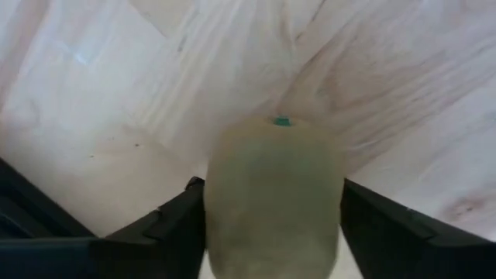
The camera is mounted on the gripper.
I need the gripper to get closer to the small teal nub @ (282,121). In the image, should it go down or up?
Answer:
up
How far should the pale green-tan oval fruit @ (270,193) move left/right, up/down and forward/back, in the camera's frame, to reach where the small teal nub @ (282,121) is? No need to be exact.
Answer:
0.00m right, 0.02m up and 0.01m forward
